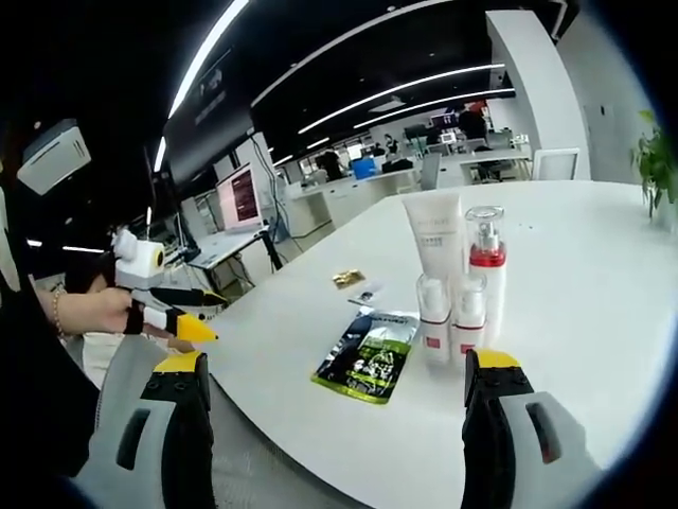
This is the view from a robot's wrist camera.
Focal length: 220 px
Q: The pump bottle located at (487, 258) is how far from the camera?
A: 174 millimetres
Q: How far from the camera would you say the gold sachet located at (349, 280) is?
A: 506 millimetres
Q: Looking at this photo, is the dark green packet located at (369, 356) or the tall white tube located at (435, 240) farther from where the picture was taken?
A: the dark green packet
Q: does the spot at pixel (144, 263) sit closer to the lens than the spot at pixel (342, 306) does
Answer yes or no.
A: yes
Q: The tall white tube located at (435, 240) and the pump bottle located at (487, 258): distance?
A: 57 millimetres
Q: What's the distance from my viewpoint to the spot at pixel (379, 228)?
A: 771 millimetres
